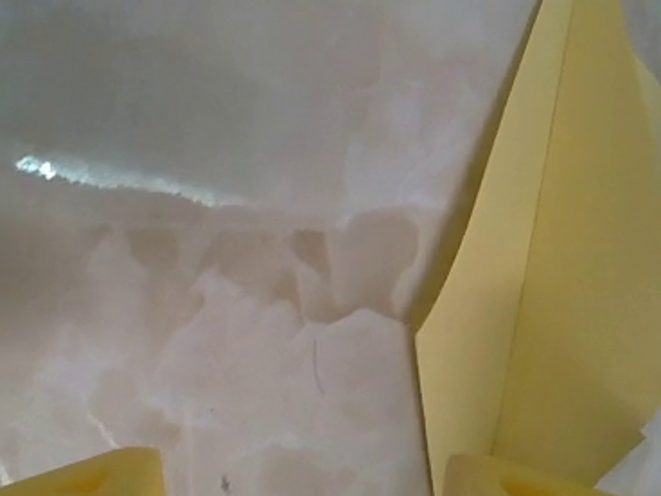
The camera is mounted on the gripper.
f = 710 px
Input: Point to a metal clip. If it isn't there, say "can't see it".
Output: can't see it
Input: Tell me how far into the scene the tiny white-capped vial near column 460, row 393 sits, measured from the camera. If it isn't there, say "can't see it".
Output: can't see it
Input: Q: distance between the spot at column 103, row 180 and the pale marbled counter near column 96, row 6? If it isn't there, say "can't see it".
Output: 0.028 metres
